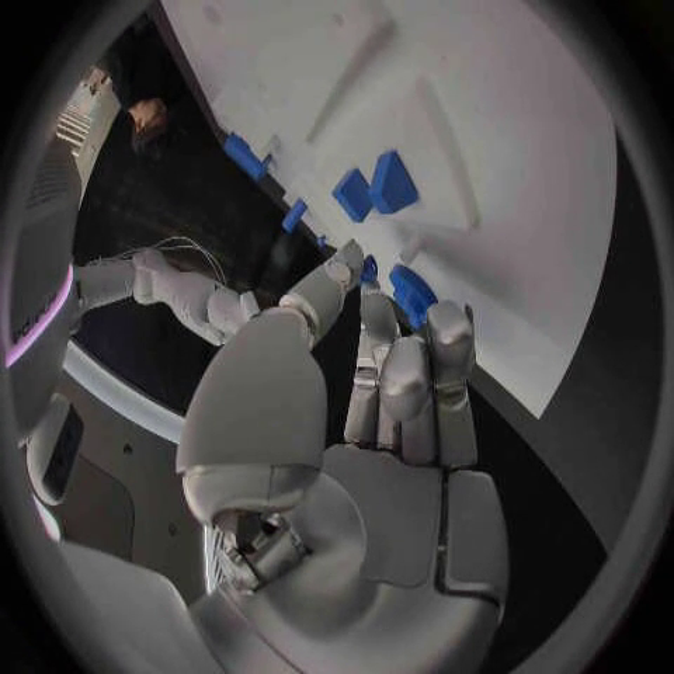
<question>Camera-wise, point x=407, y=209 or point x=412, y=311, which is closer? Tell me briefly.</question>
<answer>Point x=407, y=209 is closer to the camera.</answer>
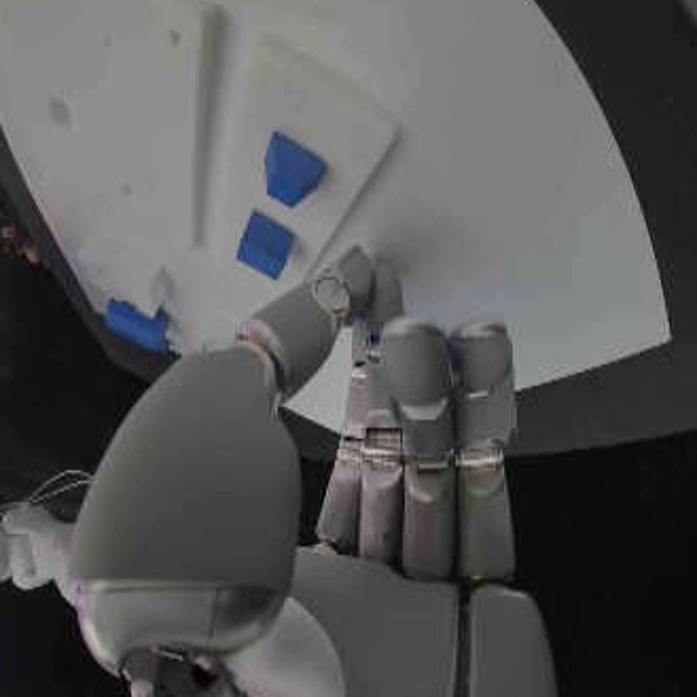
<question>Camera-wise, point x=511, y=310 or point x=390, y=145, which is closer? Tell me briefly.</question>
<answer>Point x=390, y=145 is closer to the camera.</answer>
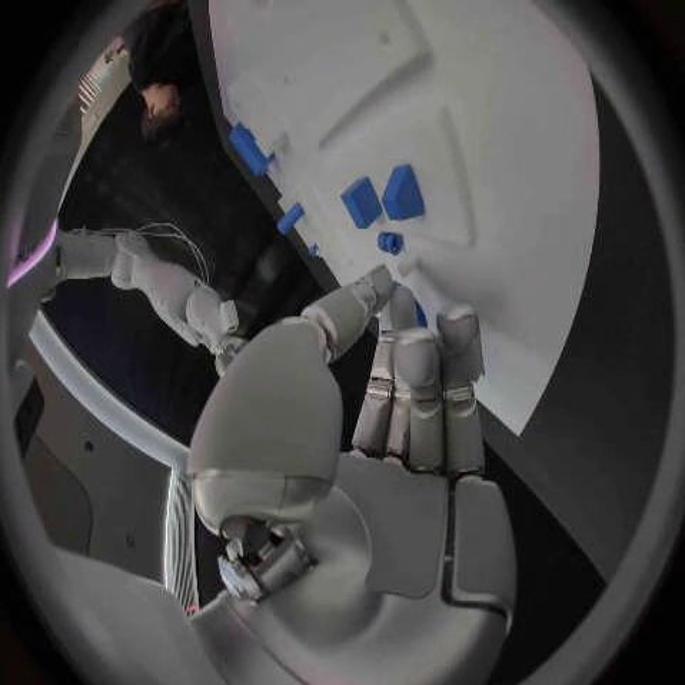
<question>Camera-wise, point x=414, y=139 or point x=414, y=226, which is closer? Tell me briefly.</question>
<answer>Point x=414, y=139 is closer to the camera.</answer>
